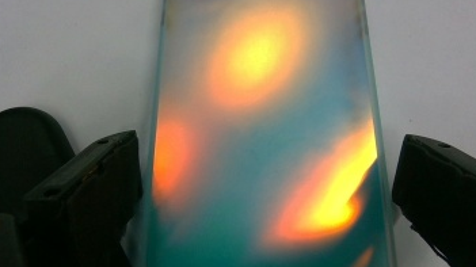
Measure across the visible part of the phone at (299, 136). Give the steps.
True size ≈ 8.2 cm
Edge pixels: (148, 136), (381, 136)
Apparent size = 381 - 148 = 233 px
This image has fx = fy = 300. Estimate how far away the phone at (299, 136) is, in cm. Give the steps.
Depth = focal length * true size / apparent size = 300 * 8.2 / 233 = 10.6 cm
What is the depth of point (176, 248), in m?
0.092
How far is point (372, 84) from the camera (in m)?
0.109
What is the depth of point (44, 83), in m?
0.106
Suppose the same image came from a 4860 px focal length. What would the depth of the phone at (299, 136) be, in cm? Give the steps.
Depth = focal length * true size / apparent size = 4860 * 8.2 / 233 = 171.0 cm
